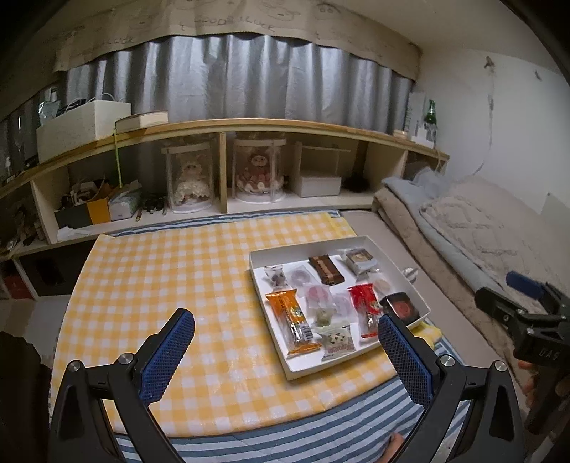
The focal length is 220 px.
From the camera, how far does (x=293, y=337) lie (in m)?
0.378

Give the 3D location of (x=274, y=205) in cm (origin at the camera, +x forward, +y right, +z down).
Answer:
(74.9, -4.0, -14.1)

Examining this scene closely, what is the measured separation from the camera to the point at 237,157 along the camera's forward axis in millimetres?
716

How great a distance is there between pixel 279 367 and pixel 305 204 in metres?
0.564

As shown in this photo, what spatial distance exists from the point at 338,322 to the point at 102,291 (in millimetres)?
501

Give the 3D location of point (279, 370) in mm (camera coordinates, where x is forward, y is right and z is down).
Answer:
(328, -11, 194)

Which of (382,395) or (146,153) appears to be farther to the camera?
(146,153)

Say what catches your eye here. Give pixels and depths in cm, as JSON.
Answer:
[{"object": "yellow checked cloth", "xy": [171, 278], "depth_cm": 44.4}]

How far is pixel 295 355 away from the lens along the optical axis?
0.355 metres

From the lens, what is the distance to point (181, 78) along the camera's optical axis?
606 millimetres

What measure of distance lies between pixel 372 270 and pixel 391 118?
0.938 metres

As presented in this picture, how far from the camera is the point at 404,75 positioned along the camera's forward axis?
837mm

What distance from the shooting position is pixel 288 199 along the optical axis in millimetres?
797

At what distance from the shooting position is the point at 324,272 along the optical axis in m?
0.520

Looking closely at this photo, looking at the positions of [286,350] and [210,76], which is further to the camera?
[210,76]

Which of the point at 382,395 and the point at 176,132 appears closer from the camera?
the point at 382,395

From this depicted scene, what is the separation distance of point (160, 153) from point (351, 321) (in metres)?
0.840

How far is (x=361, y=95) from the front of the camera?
2.875 ft
